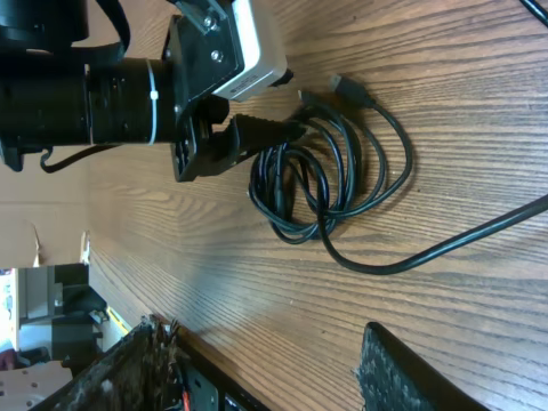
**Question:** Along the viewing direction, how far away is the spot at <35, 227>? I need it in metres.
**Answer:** About 0.857 m from the camera.

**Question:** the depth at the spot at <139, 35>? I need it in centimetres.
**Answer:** About 64.5 cm.

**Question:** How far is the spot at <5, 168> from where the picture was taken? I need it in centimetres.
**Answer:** Its depth is about 80.8 cm.

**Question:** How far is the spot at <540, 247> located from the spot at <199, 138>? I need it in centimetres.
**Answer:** About 20.8 cm.

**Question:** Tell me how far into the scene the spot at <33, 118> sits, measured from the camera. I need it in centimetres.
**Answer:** Roughly 20.5 cm from the viewpoint.

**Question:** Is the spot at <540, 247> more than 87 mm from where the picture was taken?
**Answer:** Yes

